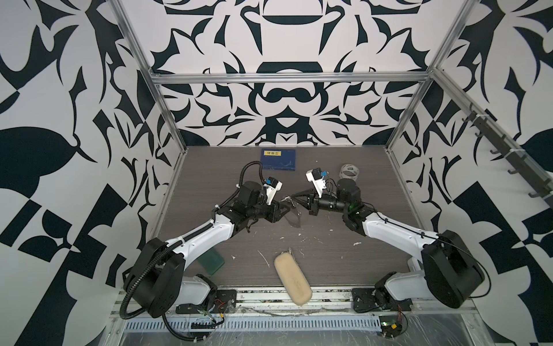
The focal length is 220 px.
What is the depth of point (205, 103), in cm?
106.4
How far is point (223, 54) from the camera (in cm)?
88.1
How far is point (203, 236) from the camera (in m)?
0.513
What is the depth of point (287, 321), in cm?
71.9
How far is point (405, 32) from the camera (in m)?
0.830
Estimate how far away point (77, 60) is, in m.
0.700
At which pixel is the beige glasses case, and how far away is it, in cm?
(295, 279), 76.2 cm
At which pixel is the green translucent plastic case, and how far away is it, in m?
(212, 261), 0.831 m
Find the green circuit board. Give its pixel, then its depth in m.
(389, 324), 0.722 m
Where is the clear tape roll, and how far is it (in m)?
(346, 171), 1.122 m
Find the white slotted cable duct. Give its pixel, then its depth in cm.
(272, 323), 71.7 cm
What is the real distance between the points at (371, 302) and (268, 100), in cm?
91.8
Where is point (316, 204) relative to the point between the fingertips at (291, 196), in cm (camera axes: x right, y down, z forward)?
7.4, 1.5, -7.8
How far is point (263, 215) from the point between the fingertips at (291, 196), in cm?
12.1
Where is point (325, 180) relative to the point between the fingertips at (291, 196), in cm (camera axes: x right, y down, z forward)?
11.0, -5.8, -5.4
